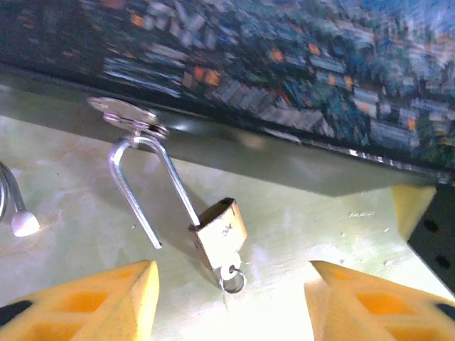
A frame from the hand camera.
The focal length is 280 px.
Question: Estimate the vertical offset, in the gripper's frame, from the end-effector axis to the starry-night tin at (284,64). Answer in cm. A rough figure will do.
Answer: The gripper should go 6 cm up.

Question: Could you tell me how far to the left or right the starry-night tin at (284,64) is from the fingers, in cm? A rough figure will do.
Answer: Looks like 2 cm to the right.

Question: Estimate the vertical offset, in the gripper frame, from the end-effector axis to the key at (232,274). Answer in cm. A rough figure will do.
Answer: You'd move 6 cm down.

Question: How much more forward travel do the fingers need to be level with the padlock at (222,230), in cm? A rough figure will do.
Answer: Around 4 cm to go.

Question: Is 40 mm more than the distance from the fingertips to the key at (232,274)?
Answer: no

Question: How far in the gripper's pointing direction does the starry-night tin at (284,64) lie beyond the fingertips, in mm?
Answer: About 30 mm, forward only.

